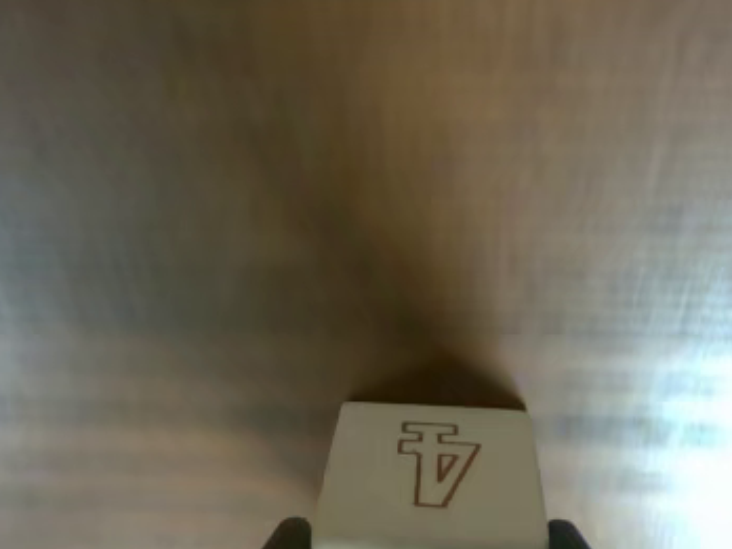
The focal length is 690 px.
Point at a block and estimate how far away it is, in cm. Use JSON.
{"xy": [434, 520], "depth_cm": 8.5}
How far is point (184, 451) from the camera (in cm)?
11.7
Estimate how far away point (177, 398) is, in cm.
11.2
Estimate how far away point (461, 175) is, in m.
0.092
